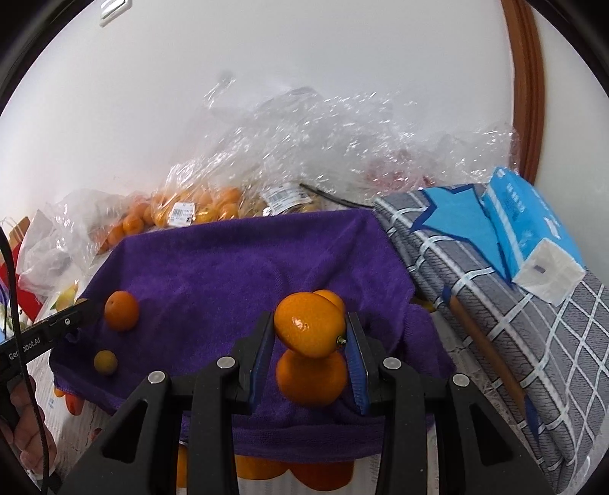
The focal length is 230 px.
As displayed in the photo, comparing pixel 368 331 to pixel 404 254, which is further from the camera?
pixel 404 254

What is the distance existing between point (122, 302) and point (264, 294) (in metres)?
0.14

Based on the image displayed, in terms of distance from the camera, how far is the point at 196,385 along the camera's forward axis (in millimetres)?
61

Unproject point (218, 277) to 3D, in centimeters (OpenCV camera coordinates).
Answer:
(-9.2, 1.9, 22.5)

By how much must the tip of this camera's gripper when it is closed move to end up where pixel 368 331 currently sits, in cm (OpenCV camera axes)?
(4.1, 1.6, 2.9)

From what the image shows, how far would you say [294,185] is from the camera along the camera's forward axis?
0.947 feet

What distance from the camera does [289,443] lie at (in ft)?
0.28

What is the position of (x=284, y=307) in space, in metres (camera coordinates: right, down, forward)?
(-0.013, 0.024, 0.115)

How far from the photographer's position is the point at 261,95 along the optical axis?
0.30 m

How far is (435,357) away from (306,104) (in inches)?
13.89

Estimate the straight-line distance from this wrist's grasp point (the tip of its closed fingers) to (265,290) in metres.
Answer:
0.09

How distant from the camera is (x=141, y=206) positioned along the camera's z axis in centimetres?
33.8

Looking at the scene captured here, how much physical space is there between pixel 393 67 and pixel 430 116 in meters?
0.11

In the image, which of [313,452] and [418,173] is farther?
[418,173]

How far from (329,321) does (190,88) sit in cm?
41.1

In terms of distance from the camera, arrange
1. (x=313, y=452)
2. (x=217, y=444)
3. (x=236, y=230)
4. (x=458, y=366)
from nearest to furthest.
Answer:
(x=217, y=444)
(x=313, y=452)
(x=458, y=366)
(x=236, y=230)

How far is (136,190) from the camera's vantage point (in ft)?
1.23

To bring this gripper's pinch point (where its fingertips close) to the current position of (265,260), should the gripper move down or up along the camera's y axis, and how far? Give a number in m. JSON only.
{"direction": "up", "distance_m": 0.035}

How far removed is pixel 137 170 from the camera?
1.153 ft

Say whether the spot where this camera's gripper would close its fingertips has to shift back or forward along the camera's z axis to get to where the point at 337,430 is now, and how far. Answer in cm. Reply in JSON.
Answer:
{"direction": "back", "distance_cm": 4.0}

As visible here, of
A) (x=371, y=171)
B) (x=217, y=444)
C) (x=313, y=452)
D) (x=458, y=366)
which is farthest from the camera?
(x=371, y=171)

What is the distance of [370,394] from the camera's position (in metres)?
0.07

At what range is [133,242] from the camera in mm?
247

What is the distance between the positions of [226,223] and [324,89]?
0.848ft

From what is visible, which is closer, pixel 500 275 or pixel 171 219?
pixel 500 275

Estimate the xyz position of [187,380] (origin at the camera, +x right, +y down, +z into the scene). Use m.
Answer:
(-0.044, 0.044, 0.067)

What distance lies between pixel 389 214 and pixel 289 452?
0.655 feet
